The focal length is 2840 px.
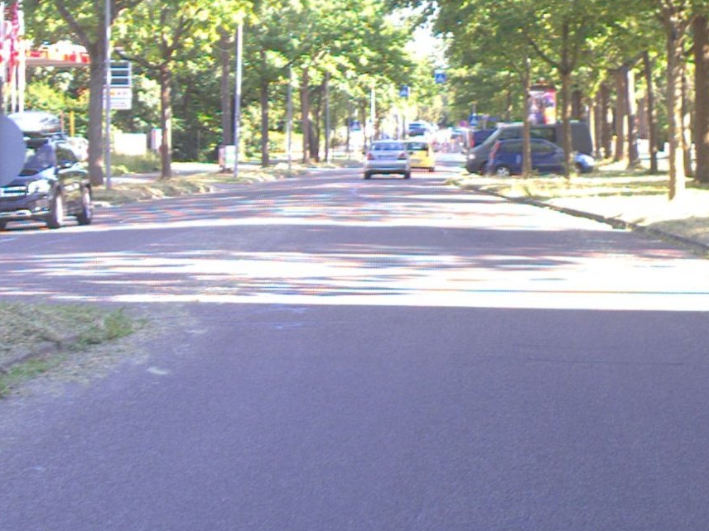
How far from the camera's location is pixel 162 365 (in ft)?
59.4

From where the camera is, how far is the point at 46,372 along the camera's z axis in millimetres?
17316

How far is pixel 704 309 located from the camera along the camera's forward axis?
79.9 ft

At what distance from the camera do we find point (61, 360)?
59.0 ft

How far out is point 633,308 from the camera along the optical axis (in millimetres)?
24390
